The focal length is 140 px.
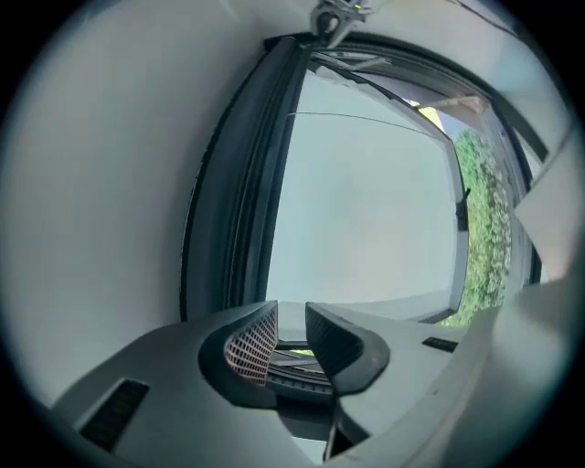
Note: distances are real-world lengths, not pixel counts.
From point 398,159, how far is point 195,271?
1.848 feet

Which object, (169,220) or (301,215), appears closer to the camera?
(169,220)

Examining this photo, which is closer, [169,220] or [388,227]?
[169,220]

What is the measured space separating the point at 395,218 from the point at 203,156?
0.485 meters

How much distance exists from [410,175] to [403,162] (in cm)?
4.7

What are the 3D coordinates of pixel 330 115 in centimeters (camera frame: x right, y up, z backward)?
(10.7, 33.7, -32.1)

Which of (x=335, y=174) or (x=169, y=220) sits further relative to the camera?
(x=335, y=174)

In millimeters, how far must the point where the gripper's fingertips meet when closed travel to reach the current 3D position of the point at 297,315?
208

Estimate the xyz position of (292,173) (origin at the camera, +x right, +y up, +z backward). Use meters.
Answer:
(-0.002, 0.135, -0.300)

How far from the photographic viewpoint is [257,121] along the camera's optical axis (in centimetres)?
18.0

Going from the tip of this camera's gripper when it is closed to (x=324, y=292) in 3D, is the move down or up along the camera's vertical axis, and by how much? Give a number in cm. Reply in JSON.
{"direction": "down", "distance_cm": 8.1}

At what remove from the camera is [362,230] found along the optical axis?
311 mm

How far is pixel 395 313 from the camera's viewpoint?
0.310m

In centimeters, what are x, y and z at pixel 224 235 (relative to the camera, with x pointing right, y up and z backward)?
(-8.7, -0.3, -16.4)

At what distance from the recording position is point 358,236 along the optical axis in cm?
30.9

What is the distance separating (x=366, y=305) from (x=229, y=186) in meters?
0.382

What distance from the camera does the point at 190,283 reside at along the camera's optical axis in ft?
0.507

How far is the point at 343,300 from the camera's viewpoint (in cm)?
29.4

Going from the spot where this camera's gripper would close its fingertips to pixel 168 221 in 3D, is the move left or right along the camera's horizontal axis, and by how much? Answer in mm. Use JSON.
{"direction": "left", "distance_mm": 221}

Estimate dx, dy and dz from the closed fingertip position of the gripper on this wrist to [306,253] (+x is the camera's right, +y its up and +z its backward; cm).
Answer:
(2.1, 0.9, -18.2)

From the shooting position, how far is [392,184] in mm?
331

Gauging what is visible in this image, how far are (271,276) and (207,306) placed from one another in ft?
0.466

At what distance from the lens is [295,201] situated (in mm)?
296

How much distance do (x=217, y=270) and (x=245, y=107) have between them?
261 mm

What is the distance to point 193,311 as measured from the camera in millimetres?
146
